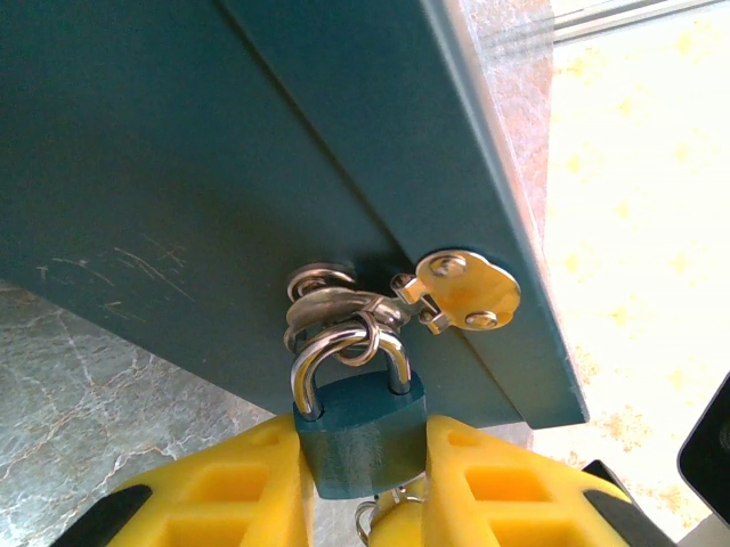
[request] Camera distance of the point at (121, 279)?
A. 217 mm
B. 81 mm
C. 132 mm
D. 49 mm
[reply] B
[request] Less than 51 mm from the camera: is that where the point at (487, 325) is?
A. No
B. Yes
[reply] A
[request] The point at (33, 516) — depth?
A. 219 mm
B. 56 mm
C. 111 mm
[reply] C
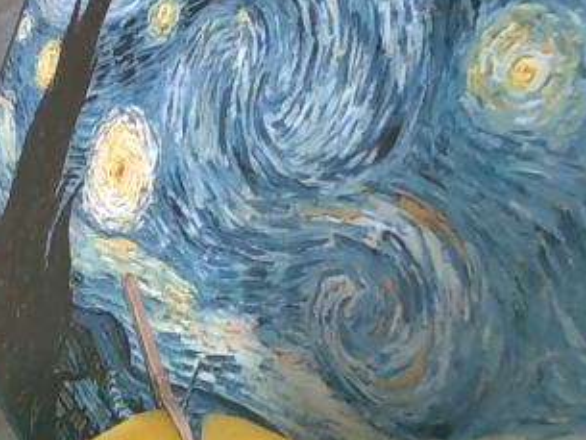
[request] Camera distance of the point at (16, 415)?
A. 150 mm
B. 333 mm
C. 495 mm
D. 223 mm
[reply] A
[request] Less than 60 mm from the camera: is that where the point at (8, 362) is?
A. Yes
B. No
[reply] B
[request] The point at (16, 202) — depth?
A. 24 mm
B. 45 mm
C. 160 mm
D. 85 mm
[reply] C
